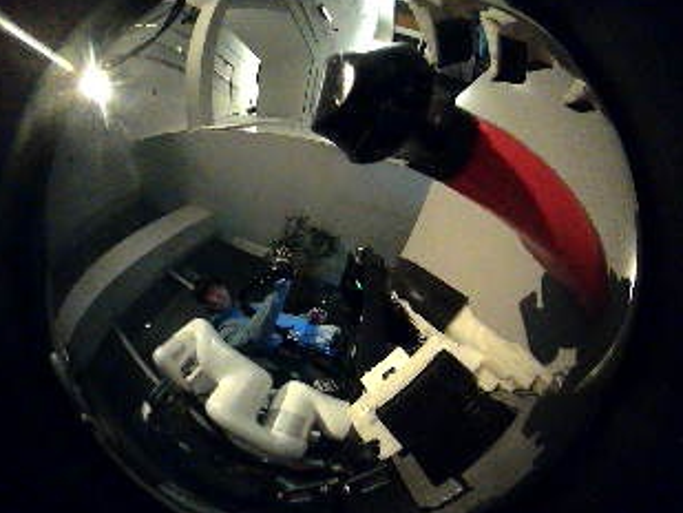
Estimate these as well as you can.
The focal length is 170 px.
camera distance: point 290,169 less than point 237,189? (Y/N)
Y
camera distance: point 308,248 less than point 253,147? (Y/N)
N
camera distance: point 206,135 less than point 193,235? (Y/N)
Y
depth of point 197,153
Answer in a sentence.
That's 1.68 m.
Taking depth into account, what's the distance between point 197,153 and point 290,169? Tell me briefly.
Approximately 1.68 m.
